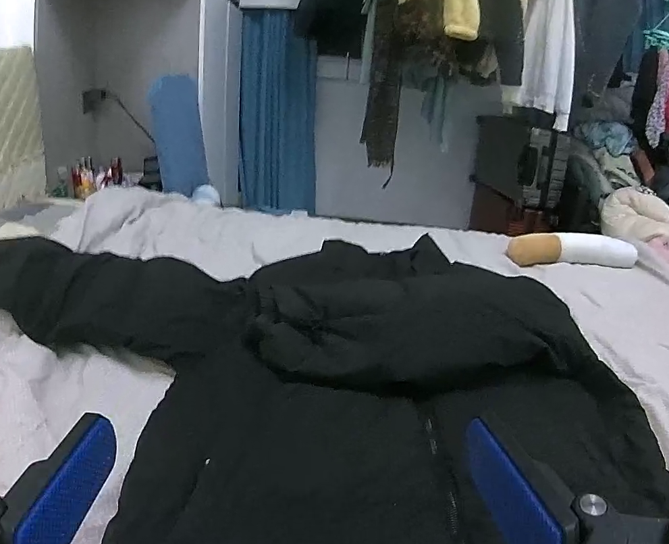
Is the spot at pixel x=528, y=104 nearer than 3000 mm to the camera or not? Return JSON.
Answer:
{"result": true}
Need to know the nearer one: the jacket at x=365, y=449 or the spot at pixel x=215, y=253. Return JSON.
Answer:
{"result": "jacket at x=365, y=449"}
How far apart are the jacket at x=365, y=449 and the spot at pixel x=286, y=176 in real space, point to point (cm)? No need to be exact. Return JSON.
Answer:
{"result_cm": 208}
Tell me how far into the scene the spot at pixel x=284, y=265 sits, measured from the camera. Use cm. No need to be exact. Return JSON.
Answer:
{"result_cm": 68}
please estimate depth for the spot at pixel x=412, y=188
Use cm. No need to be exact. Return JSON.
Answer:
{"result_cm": 252}
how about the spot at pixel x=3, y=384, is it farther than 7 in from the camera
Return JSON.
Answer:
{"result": true}
